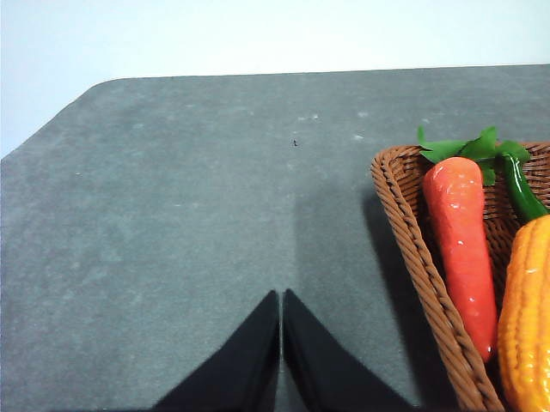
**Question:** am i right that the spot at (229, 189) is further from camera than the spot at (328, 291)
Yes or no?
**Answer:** Yes.

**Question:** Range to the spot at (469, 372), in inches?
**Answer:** 6.3 inches.

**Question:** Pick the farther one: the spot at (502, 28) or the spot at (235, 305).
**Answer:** The spot at (502, 28).

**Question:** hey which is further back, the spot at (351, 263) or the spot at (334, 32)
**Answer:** The spot at (334, 32).

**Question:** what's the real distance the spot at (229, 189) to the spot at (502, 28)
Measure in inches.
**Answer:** 22.9 inches.

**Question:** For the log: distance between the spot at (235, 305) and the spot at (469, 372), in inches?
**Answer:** 6.2 inches.

